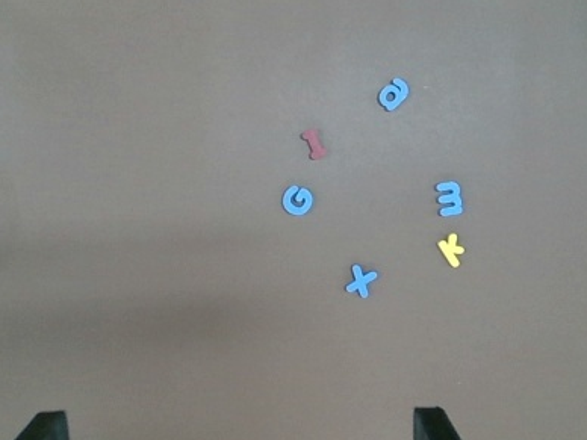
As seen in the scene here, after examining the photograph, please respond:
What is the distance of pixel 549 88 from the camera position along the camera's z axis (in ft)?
2.074

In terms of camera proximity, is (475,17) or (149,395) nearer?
(475,17)

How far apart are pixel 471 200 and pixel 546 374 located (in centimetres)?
21.8

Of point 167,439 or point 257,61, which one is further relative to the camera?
point 167,439

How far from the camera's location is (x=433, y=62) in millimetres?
630

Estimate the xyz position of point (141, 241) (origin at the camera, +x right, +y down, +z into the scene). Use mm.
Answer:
(-171, 24, 655)

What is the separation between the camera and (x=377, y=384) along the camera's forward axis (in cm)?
67.3

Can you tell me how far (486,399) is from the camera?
2.214 ft

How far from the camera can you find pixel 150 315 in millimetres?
665

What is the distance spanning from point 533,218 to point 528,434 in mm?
250

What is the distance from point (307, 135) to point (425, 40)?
16.3cm

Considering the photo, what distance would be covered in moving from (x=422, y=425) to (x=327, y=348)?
536 millimetres

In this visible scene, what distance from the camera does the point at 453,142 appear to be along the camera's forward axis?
25.24 inches

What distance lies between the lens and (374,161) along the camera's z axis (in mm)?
645

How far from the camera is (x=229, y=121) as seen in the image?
2.096ft

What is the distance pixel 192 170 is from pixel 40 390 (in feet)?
1.031

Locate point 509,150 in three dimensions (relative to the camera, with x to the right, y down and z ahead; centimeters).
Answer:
(23.5, -7.6, 64.1)

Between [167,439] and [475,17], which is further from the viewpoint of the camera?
[167,439]

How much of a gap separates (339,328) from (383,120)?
238 millimetres

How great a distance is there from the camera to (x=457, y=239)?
65.4 cm

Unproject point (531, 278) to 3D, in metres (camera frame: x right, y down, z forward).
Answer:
(0.265, 0.066, 0.658)
